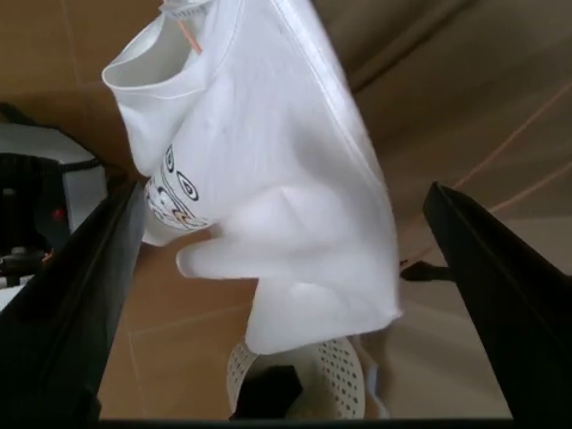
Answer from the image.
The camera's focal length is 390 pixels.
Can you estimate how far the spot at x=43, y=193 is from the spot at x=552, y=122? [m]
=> 1.077
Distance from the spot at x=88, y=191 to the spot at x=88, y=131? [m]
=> 0.292
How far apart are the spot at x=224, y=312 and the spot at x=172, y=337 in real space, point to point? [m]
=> 0.195
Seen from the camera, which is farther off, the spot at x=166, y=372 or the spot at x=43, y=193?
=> spot at x=166, y=372
